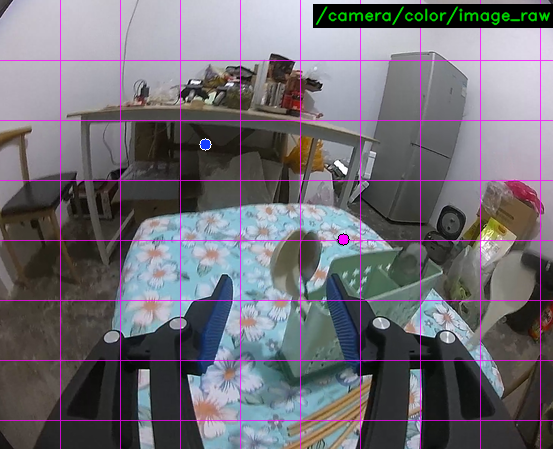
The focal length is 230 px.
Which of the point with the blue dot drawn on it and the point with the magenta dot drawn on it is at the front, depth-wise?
the point with the magenta dot drawn on it
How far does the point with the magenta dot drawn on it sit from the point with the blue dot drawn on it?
around 4.6 feet
